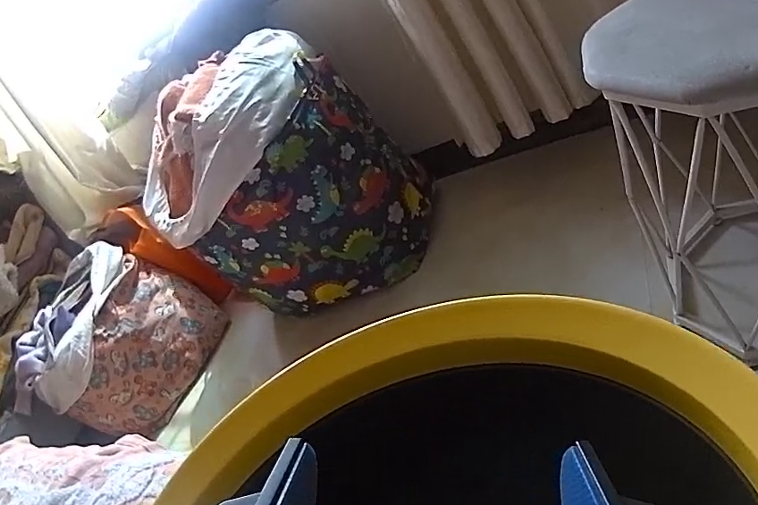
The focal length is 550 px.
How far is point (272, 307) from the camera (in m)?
1.341
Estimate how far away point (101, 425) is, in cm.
130.5
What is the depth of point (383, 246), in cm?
118.9
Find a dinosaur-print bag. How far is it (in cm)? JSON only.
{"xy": [331, 216], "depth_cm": 110.1}
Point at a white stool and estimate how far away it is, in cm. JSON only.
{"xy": [708, 47], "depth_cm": 45.4}
